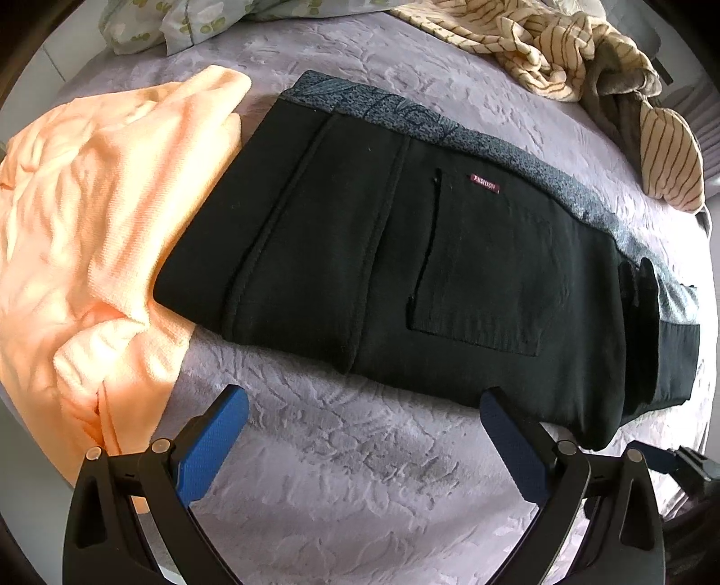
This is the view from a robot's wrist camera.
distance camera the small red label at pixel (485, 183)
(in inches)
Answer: Looks like 5.9 in.
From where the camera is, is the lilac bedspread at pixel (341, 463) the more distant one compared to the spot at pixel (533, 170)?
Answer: No
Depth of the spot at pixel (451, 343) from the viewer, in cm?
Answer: I'd say 13.3 cm.
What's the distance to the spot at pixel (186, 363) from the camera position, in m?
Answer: I'd estimate 0.121 m.
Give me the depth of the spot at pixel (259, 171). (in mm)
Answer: 130 mm.
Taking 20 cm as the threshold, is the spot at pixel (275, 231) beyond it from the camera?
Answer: No
